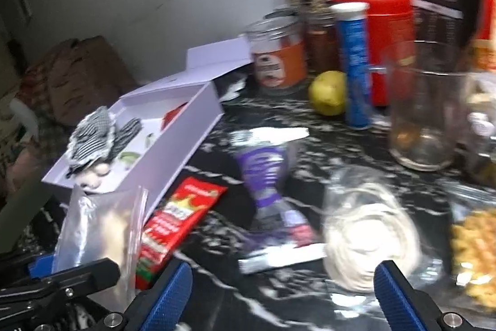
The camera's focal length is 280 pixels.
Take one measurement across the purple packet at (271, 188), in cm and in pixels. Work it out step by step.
Actual size ≈ 12.1 cm
Edge pixels: (263, 127), (282, 266)
Size in pixels = √((282 - 263)² + (266 - 127)²) = 140 px
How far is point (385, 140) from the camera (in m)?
0.294
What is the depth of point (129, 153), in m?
0.344
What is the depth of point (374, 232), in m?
0.194
